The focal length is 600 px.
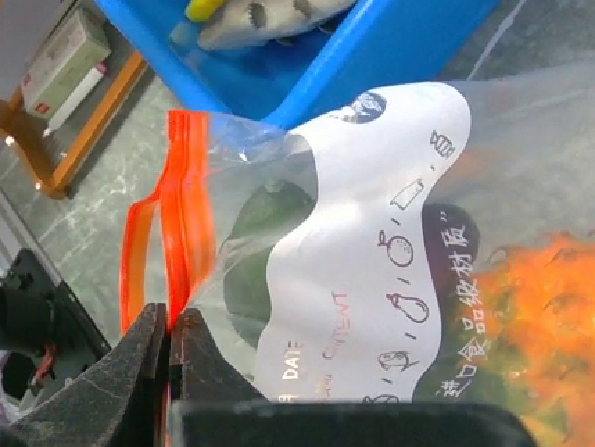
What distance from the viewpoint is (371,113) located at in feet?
0.60

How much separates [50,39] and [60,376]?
14.15 inches

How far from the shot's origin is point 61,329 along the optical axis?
56.7cm

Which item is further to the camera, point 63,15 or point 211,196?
point 63,15

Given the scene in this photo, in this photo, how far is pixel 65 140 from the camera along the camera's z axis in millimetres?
632

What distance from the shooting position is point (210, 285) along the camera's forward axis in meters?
0.15

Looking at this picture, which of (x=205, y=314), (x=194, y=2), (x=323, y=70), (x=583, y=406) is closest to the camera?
(x=205, y=314)

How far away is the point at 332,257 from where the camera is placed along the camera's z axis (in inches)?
6.60

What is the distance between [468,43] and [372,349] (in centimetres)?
30.2

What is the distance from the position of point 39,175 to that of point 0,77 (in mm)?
150

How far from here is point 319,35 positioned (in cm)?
47.6

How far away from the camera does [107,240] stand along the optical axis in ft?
1.89

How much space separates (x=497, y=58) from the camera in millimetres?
406

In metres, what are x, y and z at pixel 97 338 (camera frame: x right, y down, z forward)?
(-0.191, 0.109, 0.550)

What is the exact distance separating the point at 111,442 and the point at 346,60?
0.28 metres

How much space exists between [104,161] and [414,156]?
487mm

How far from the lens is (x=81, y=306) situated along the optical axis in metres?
0.58

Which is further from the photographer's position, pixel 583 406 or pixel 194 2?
pixel 194 2

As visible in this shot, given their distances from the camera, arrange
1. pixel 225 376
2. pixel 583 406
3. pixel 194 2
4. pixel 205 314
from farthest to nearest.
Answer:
1. pixel 194 2
2. pixel 583 406
3. pixel 205 314
4. pixel 225 376

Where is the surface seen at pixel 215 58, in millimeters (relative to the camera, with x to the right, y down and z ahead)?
(-68, -133, 487)

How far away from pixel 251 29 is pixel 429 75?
142mm

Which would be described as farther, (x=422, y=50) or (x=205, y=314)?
(x=422, y=50)

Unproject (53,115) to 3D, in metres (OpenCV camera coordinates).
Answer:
(-0.268, -0.119, 0.629)
